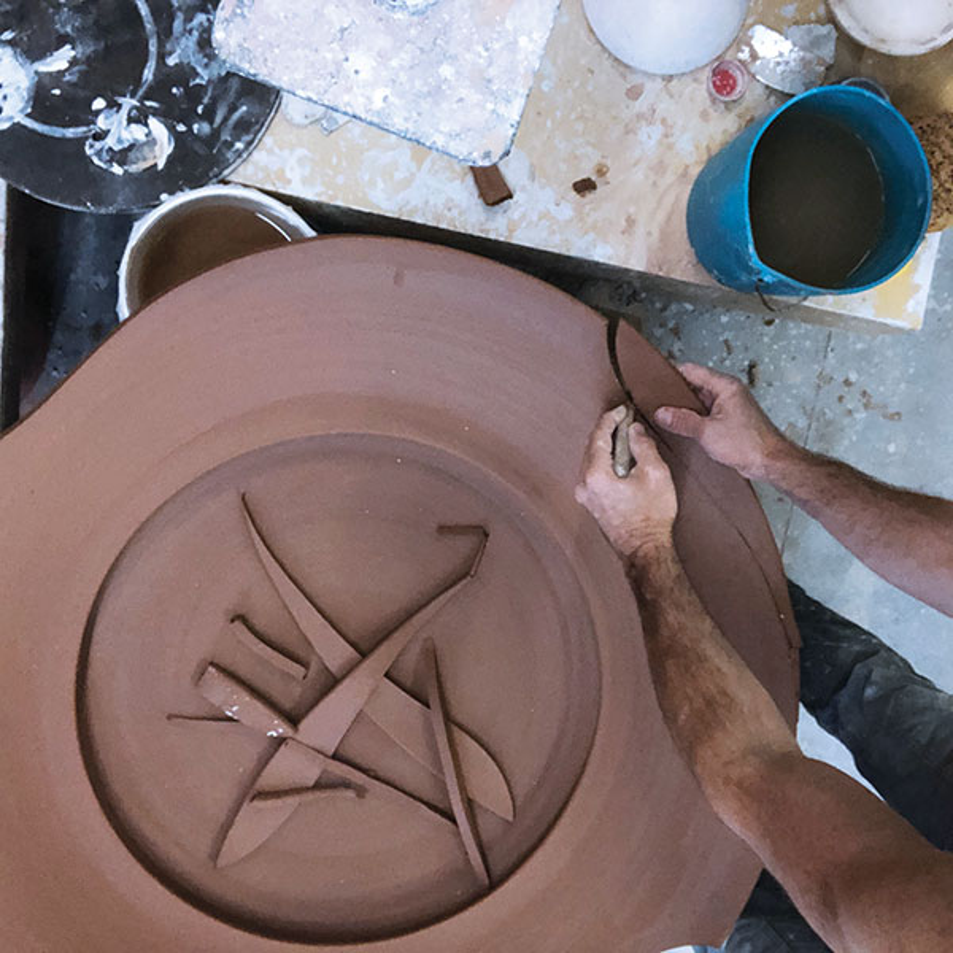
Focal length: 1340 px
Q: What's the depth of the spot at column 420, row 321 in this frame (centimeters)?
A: 116 centimeters
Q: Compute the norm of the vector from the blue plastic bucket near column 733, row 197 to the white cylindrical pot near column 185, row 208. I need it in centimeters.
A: 53 centimeters
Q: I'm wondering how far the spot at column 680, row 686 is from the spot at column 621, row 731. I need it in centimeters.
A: 7 centimeters
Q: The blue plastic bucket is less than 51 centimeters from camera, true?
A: no
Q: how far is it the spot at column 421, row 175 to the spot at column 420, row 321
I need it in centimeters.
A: 24 centimeters
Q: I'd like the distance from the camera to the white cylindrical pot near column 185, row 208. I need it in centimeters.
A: 132 centimeters
